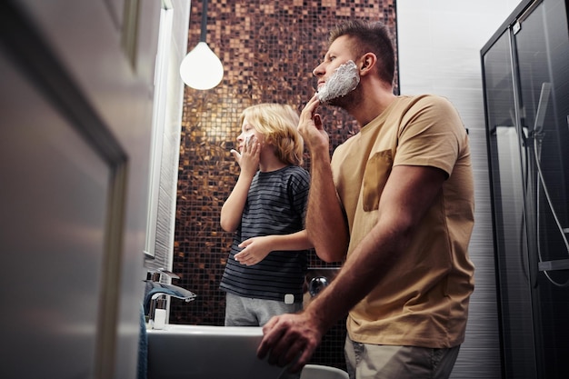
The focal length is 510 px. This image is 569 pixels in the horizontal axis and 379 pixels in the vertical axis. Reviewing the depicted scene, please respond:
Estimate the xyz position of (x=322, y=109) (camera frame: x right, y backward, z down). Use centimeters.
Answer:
(18, -237, -38)

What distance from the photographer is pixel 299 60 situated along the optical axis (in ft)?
7.89

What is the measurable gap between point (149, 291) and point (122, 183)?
882mm

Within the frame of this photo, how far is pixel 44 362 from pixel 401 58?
239 cm

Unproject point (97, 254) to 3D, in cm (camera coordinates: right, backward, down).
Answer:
(-16, -44, 6)

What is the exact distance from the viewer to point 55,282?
0.34 metres

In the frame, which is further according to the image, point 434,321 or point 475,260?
point 475,260

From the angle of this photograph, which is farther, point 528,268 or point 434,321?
point 528,268

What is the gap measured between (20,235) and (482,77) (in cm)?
249

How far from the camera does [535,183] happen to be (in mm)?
1979

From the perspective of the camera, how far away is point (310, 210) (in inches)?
53.0

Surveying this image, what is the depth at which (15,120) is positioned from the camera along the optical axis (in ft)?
0.89

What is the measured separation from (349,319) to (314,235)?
0.26 metres

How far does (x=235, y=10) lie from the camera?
2447 millimetres

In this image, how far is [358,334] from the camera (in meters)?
1.06

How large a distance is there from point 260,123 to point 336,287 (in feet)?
4.36

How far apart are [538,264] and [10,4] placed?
2.06 metres

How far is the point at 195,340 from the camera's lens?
3.31 ft

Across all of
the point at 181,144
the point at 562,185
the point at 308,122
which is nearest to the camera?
the point at 308,122

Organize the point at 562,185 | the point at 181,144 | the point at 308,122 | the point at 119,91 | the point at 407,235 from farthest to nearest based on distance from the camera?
1. the point at 181,144
2. the point at 562,185
3. the point at 308,122
4. the point at 407,235
5. the point at 119,91

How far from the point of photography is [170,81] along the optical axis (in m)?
2.18

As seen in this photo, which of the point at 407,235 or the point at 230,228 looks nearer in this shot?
the point at 407,235

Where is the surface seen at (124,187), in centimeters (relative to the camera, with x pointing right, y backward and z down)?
(-16, -50, 0)
